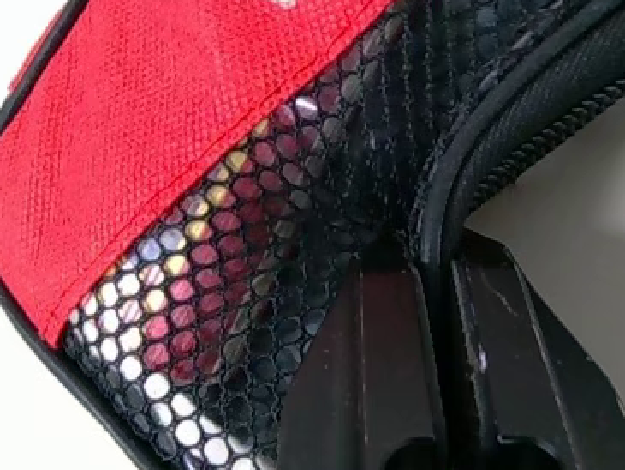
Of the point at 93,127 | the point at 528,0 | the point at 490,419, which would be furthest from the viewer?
the point at 93,127

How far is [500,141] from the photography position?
84 millimetres

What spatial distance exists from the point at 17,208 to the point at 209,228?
0.155ft

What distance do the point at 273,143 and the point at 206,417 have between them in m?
0.04

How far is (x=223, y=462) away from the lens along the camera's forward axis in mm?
104

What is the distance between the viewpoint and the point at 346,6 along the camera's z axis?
95 mm

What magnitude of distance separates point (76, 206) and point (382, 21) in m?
0.06

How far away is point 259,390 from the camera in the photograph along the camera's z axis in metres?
0.10

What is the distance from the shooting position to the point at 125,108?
11.6cm

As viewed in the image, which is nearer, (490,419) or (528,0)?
(490,419)

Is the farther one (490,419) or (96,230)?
(96,230)

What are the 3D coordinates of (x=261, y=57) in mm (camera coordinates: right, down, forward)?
(-8, -27, 101)

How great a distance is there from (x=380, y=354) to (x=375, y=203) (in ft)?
0.11

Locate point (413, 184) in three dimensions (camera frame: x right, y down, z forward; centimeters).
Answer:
(1.4, -0.7, 9.4)

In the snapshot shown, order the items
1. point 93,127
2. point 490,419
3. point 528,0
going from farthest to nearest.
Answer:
point 93,127 > point 528,0 > point 490,419

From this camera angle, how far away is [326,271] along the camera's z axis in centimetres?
10.1

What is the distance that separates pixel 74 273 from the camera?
116mm

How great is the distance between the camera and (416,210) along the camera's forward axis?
0.09m

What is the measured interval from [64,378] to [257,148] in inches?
2.06

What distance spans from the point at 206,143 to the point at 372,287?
0.04 meters

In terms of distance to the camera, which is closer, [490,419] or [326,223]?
[490,419]

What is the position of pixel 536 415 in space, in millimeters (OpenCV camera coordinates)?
(21, 17, 63)

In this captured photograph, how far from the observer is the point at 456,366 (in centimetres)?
7.2
